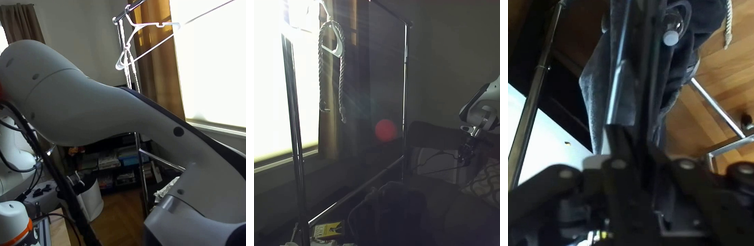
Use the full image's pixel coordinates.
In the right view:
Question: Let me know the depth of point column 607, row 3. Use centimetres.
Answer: 98.6 centimetres

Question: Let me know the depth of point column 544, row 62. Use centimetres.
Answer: 67.7 centimetres

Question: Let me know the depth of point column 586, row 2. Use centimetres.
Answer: 98.3 centimetres

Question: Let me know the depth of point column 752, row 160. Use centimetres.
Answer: 147.3 centimetres

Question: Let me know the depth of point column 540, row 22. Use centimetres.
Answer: 82.5 centimetres

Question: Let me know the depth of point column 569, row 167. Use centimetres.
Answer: 11.9 centimetres

